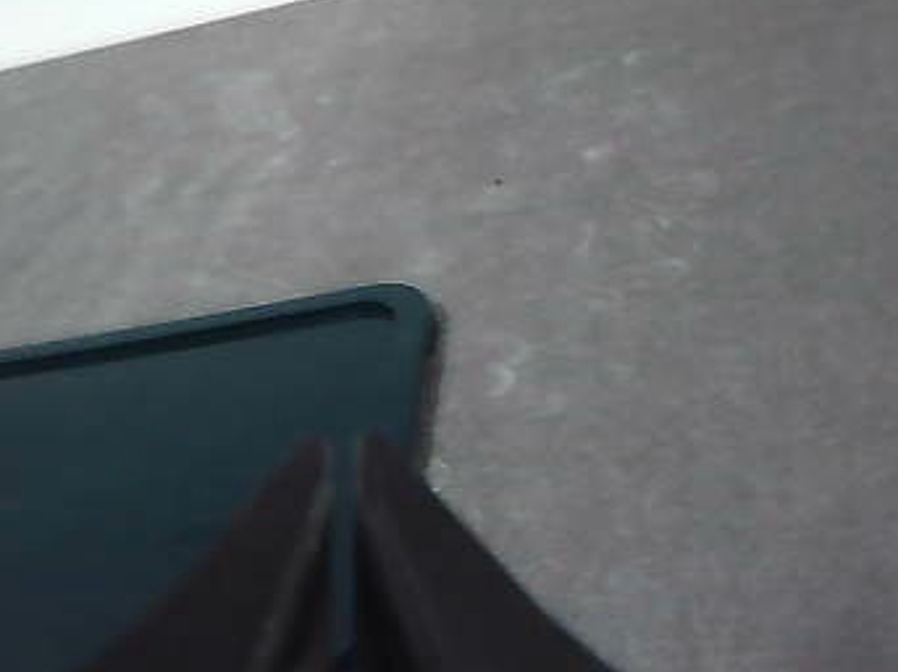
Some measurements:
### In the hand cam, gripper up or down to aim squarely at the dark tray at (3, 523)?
Down

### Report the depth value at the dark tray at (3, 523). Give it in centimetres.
37.2 centimetres

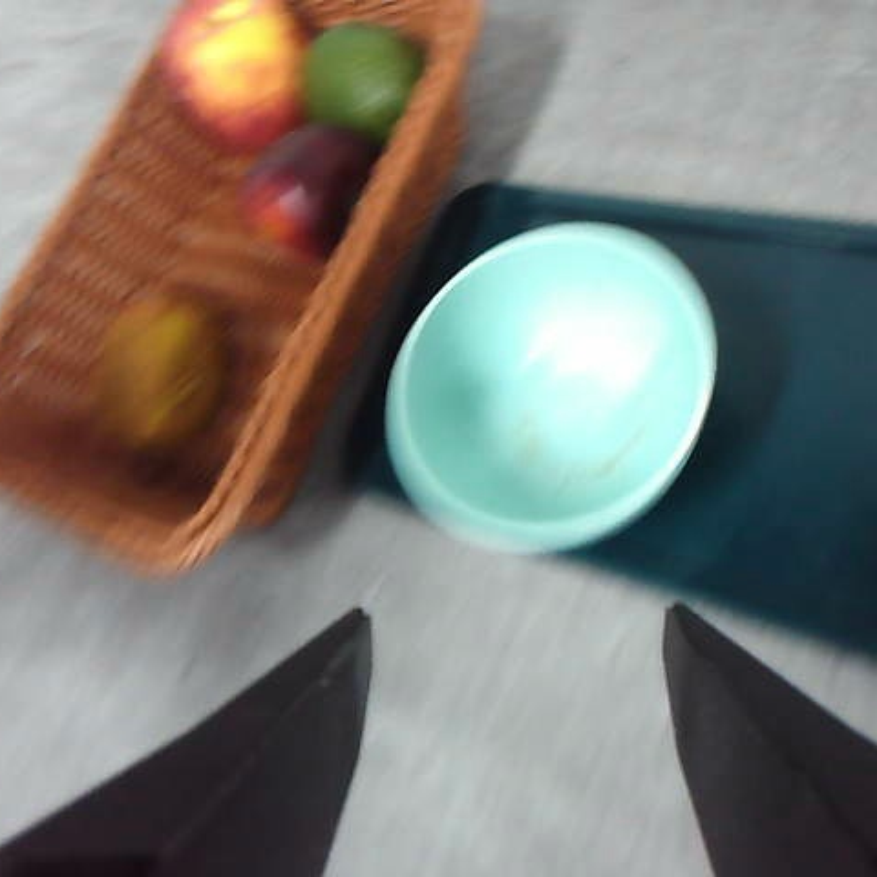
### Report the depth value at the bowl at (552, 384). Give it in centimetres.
35.6 centimetres

